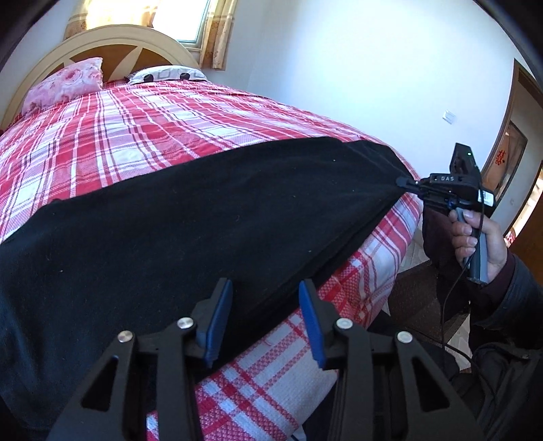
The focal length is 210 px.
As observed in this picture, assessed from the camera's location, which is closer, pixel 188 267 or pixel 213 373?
pixel 213 373

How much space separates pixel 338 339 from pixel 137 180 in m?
0.187

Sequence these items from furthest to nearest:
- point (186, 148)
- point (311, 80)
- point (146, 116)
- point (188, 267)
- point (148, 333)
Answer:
point (311, 80), point (146, 116), point (186, 148), point (188, 267), point (148, 333)

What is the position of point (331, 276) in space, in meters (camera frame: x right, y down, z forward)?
(0.053, 0.036, 0.159)

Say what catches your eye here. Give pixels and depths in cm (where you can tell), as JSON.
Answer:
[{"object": "door", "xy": [519, 142]}, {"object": "curved headboard", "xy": [112, 37]}, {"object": "white patterned pillow", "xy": [166, 73], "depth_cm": 100.2}, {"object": "pink pillow", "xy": [64, 85]}]

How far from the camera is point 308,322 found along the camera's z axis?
0.091 metres

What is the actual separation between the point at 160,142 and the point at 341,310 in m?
0.317

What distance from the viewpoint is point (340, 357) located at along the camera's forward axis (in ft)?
0.202

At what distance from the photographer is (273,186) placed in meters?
0.200

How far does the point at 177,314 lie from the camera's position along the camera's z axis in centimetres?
10.1

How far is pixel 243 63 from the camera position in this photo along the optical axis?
168.0 cm

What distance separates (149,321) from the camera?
0.093 meters

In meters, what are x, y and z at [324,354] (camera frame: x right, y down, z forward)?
(0.021, 0.044, 0.063)

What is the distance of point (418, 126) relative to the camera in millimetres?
1080

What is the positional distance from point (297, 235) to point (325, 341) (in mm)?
104

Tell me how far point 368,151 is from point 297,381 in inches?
15.44

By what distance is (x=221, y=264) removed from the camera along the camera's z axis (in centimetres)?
13.1
